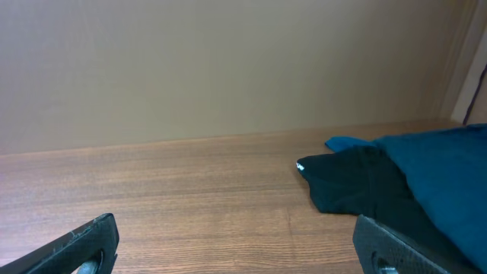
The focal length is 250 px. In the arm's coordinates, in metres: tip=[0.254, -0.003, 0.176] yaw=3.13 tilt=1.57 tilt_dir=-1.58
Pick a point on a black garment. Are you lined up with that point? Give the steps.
Black garment: pixel (355, 179)
Going straight down, the gripper lands: below the picture
Error right in the picture ≈ 0.170 m
Error up in the picture ≈ 0.260 m
Picture right, in the arm's axes = (cos(yaw), sin(yaw)) = (cos(3.13), sin(3.13)) = (-1.000, 0.012)
Picture up, in the arm's axes = (-sin(yaw), cos(yaw)) = (-0.012, -1.000)
Move = error right * picture right + error up * picture up = 0.170 * (-1.000, 0.012) + 0.260 * (-0.012, -1.000) = (-0.173, -0.258) m
Goal = tip + move = (0.254, -0.003) + (-0.173, -0.258) = (0.081, -0.261) m
Length of the move = sqrt((-0.173)^2 + (-0.258)^2) = 0.311 m
Lined up (within 0.02 m)? 0.311 >= 0.02, so no
